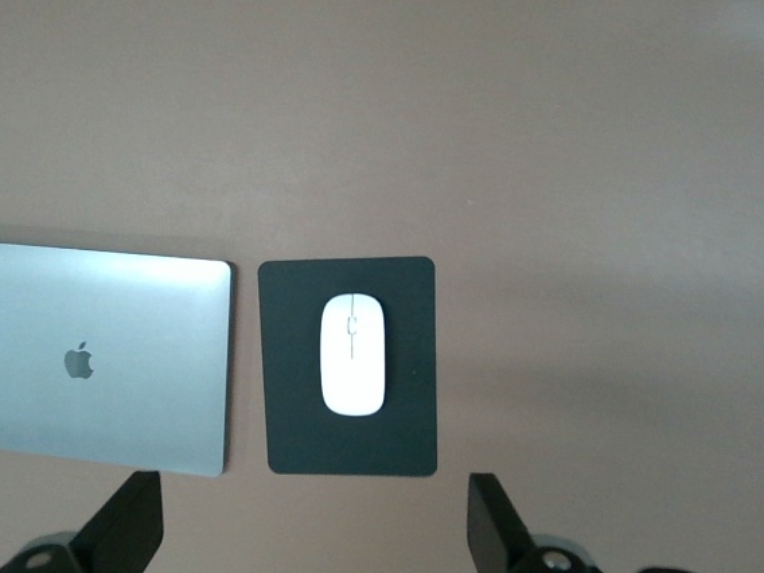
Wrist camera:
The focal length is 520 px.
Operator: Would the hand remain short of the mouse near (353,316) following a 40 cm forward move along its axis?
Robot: no
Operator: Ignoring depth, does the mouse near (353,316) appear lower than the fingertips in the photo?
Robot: no
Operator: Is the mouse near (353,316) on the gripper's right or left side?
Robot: right
